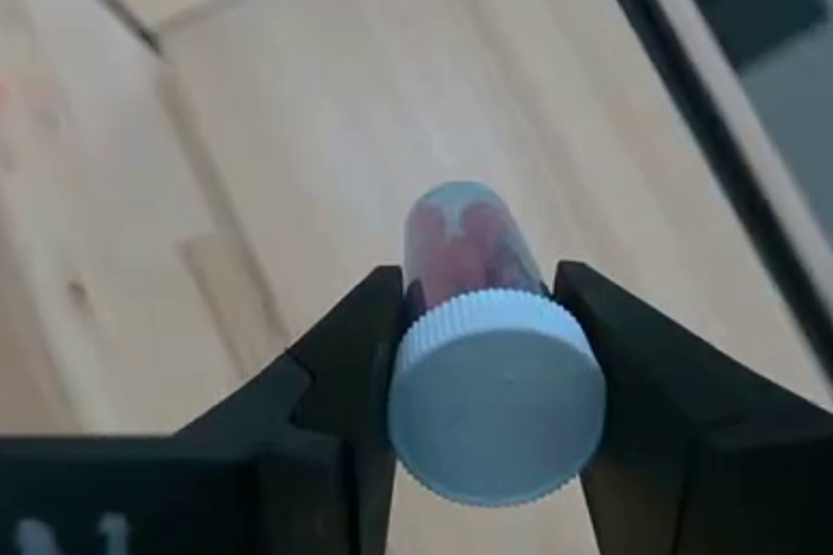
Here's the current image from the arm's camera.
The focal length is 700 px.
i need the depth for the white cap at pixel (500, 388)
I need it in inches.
3.2 in
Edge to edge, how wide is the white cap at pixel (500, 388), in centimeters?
2.5 cm
